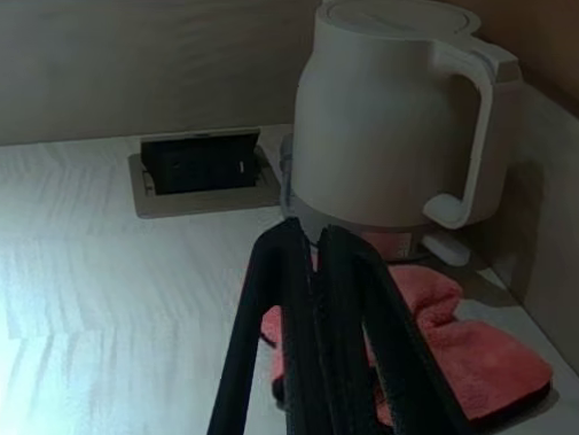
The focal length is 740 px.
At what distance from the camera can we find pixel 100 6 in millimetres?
731

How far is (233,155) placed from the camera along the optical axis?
0.720m

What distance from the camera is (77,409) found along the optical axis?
0.456 m

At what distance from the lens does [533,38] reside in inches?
21.77

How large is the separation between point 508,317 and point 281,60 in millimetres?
386

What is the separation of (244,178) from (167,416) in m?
0.312

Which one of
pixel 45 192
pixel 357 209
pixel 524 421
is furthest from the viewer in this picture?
pixel 45 192

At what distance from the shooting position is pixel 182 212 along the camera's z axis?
0.669 meters

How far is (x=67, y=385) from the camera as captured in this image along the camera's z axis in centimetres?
47.4

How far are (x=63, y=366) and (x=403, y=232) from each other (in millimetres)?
266

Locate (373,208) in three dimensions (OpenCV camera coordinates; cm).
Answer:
(6.2, -0.6, 55.5)

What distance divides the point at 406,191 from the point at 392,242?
0.149ft

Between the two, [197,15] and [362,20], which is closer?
[362,20]

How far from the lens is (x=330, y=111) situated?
54.7cm

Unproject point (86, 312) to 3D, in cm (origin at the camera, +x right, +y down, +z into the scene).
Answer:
(-15.1, 7.1, 54.0)

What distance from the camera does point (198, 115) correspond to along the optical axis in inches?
31.84

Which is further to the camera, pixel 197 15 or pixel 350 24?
pixel 197 15
